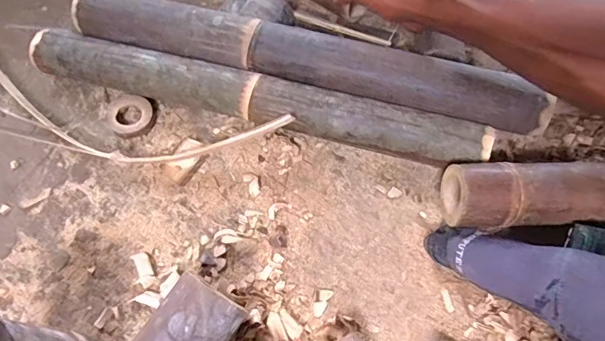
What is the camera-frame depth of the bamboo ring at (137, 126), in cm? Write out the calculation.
Opposite edges: (105, 115), (156, 115)
Actual size across the view ≈ 6.6 cm
Size in pixels = 156 - 105 = 51 px
Focal length ≈ 440 px
Distance = focal length × actual size / size in pixels = 440 × 6.6 / 51 = 56.9 cm
